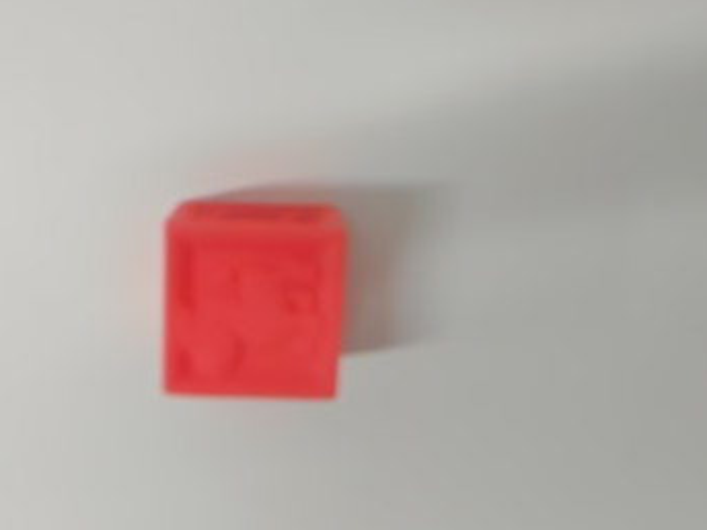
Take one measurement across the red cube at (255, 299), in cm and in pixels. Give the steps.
Real span ≈ 5.2 cm
Opposite edges: (166, 296), (341, 302)
Span in the image = √((341 - 166)² + (302 - 296)²) = 175 px
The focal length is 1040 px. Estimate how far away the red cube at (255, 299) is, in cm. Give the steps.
Distance = focal length · real span / span in the image = 1040 · 5.2 / 175 = 30.9 cm
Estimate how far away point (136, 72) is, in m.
0.340
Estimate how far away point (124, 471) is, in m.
0.379
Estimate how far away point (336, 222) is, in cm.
31.7
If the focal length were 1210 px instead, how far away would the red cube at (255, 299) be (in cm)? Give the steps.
Distance = focal length · real span / span in the image = 1210 · 5.2 / 175 = 36.0 cm
